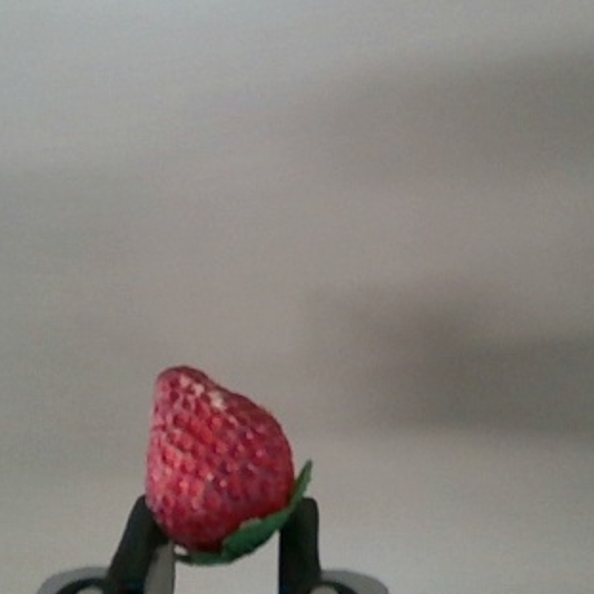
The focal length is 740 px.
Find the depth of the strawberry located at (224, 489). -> 138 millimeters
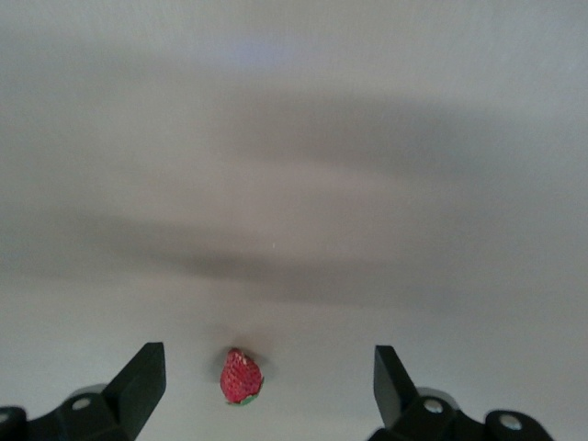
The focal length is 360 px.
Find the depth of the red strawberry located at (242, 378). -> 248 millimeters
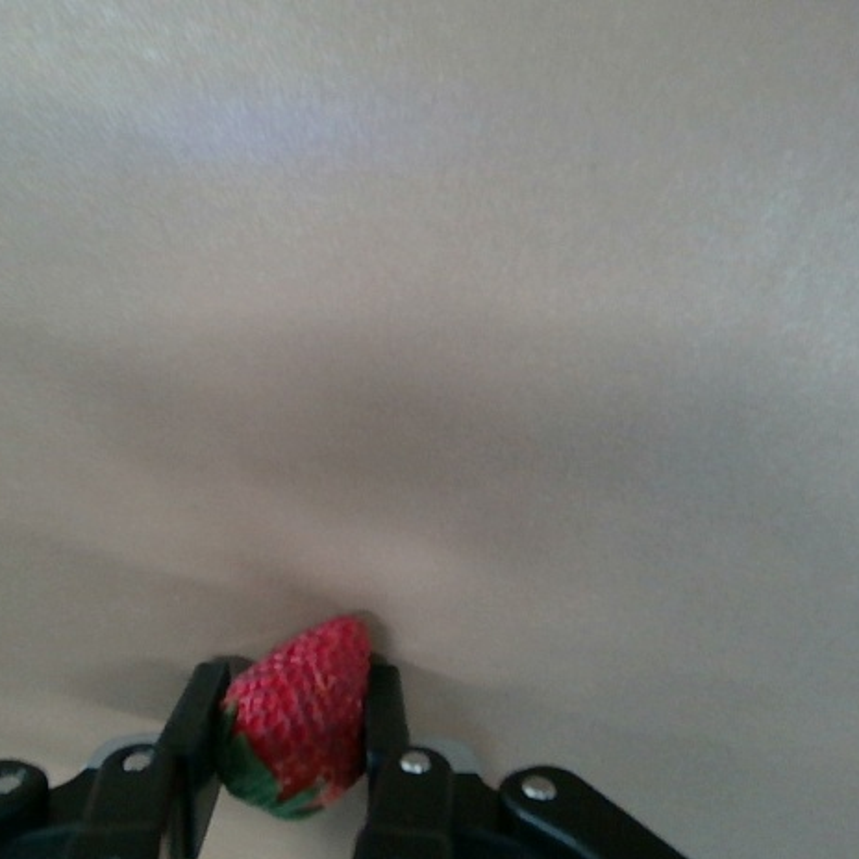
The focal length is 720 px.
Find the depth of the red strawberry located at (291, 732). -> 130 millimeters
